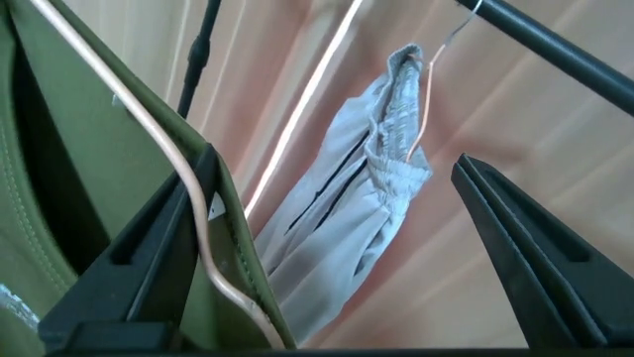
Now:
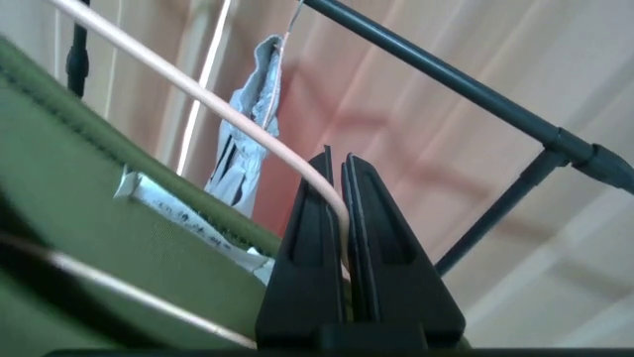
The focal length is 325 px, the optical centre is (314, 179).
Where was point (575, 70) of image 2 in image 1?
out of view
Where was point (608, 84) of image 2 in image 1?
out of view
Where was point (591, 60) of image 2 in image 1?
out of view
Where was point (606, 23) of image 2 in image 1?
out of view
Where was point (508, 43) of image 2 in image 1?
out of view
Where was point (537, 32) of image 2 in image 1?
out of view
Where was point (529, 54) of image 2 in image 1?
out of view
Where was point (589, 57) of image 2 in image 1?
out of view
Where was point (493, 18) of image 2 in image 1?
out of view
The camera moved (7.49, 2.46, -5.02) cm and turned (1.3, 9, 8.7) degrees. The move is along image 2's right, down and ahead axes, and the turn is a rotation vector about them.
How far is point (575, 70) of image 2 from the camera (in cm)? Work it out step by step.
Same point in image 1: out of view, so can't triangulate
Estimated depth ≈ 44.7 cm
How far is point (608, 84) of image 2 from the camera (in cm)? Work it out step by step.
Same point in image 1: out of view, so can't triangulate
Estimated depth ≈ 44.7 cm
